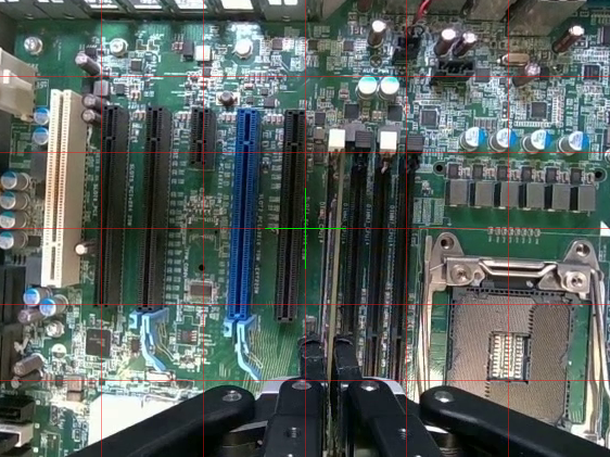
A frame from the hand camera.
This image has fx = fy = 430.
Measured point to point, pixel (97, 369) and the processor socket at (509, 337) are 7.3 inches apart.
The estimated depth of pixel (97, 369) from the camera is 7.7 inches.
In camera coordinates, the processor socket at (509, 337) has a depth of 7.2 inches.
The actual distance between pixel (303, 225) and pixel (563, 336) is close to 4.7 inches.
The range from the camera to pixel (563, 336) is 7.2 inches.
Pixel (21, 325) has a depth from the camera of 7.5 inches.
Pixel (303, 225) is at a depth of 7.5 inches.
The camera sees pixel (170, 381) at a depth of 7.6 inches.
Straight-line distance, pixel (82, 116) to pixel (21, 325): 3.9 inches.
